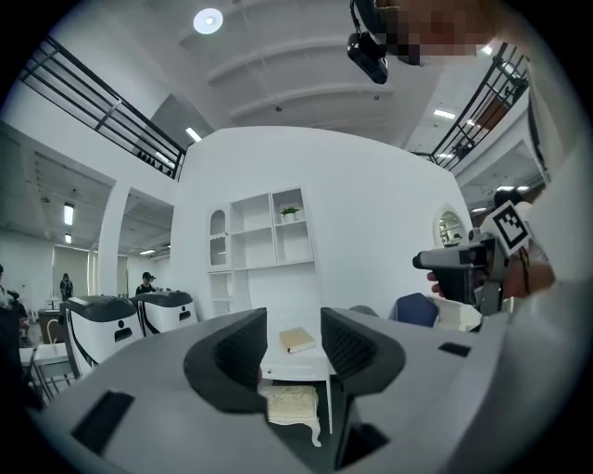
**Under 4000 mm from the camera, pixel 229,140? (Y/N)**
Y.

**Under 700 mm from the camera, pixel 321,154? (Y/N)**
N.

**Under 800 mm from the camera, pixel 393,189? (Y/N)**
N.

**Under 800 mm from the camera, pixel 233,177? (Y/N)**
N.

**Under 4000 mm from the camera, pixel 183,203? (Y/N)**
Y.

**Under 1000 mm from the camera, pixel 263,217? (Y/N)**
N.

